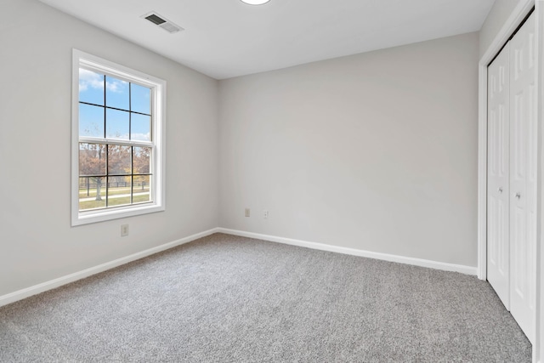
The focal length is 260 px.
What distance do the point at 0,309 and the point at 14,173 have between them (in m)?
1.02

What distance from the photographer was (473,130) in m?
2.61

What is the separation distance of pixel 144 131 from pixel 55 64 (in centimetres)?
107

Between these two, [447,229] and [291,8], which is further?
[447,229]

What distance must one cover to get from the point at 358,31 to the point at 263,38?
3.15ft

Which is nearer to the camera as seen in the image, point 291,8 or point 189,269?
point 291,8

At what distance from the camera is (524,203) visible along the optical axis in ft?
5.56

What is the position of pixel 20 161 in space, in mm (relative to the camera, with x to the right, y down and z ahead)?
(-2016, -164, 2111)

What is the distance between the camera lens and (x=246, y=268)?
2814mm

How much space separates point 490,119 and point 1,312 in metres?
4.24

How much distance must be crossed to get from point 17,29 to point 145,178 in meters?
1.73

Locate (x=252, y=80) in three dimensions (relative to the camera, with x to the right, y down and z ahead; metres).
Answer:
(-0.28, -1.49, 3.88)

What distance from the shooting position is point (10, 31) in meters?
2.03

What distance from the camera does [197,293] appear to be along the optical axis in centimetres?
225

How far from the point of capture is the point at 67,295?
2186 millimetres

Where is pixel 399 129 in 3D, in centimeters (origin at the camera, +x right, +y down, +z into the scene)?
(142, -58, 293)

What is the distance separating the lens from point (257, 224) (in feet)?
12.9

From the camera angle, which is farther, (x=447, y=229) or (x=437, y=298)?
(x=447, y=229)

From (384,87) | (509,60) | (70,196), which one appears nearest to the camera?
(509,60)

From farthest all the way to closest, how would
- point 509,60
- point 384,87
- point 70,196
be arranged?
point 384,87, point 70,196, point 509,60

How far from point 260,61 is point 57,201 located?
2.70 meters

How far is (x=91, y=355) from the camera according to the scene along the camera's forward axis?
150cm

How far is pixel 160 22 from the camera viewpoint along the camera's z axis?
8.14 ft
